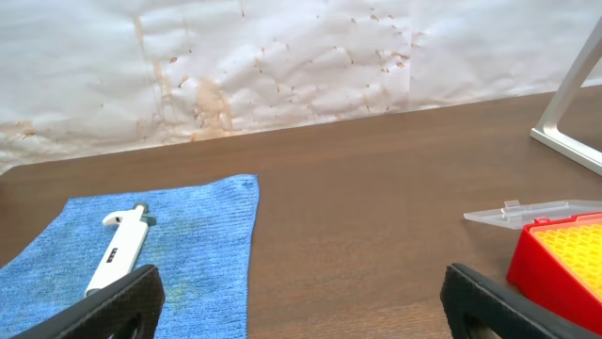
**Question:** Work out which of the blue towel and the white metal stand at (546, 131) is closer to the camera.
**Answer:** The blue towel

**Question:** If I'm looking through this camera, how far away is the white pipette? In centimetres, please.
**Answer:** About 32.3 cm

